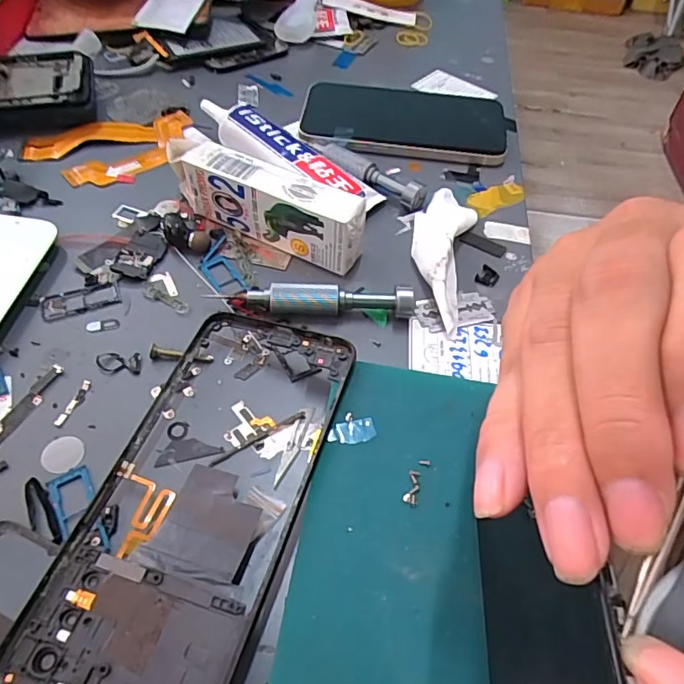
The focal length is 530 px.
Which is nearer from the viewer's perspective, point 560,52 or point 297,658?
point 297,658

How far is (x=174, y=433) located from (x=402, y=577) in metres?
0.114

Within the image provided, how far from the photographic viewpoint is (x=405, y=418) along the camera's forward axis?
0.225 m

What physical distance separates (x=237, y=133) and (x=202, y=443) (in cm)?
21.0

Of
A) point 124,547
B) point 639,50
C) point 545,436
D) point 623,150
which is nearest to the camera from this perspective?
point 545,436

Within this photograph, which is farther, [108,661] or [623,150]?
[623,150]

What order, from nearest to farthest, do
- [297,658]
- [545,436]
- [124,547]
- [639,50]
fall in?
[545,436] < [297,658] < [124,547] < [639,50]

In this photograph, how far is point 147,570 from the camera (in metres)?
0.187

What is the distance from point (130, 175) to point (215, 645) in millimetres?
283

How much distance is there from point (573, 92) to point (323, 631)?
2222 millimetres

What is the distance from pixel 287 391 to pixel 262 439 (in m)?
0.027

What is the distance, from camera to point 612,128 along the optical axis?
1.778 m

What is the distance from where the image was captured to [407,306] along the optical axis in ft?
0.885

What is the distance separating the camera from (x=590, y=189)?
1.565 meters

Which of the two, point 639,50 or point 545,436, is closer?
point 545,436

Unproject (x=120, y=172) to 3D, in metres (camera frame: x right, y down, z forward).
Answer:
(-0.143, -0.109, 0.342)

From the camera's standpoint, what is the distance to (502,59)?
0.470m

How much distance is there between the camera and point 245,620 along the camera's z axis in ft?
0.575

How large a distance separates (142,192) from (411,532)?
0.261m

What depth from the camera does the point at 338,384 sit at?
0.230 metres

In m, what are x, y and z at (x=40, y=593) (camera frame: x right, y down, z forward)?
(-0.103, 0.086, 0.181)

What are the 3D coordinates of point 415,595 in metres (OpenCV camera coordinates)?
(0.025, 0.087, 0.182)

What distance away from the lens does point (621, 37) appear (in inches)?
90.85
